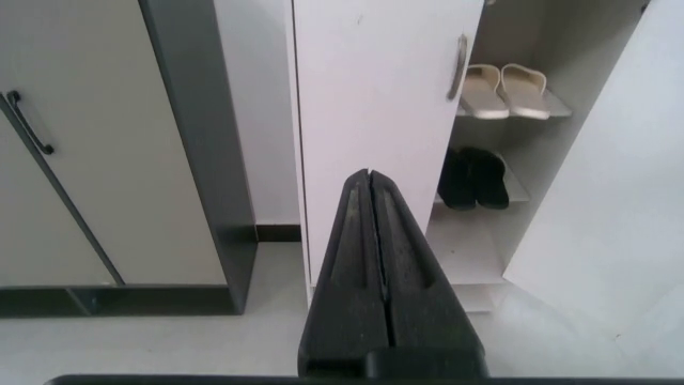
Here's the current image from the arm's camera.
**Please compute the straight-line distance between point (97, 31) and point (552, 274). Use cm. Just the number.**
93.5

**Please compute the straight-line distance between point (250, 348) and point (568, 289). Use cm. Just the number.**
76.1

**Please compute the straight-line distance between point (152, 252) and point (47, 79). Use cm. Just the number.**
38.2

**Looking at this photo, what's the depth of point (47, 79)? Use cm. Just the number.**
51.1

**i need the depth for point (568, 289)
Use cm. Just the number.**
78.7

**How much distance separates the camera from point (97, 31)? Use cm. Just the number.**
46.6

